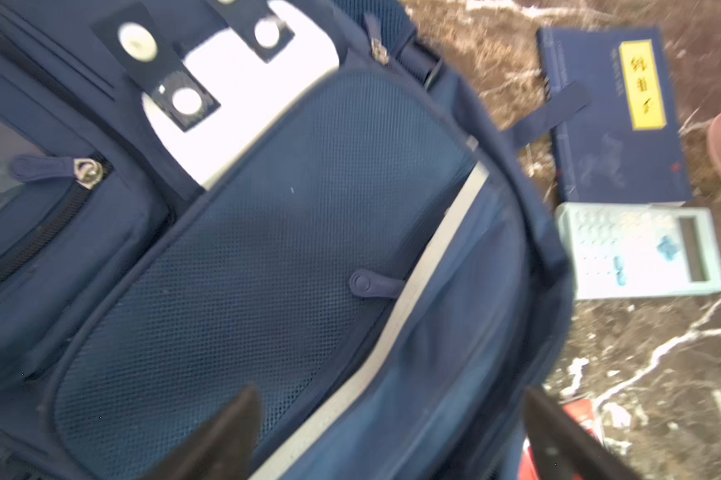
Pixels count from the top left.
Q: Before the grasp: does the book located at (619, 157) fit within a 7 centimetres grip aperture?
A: No.
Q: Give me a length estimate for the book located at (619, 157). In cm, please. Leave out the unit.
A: 18.0
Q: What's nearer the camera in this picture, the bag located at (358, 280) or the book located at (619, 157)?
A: bag
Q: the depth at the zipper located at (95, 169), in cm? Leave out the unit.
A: 14.8
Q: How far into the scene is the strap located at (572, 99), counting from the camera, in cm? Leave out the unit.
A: 28.4
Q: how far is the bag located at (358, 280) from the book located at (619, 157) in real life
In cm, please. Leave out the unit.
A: 29.3
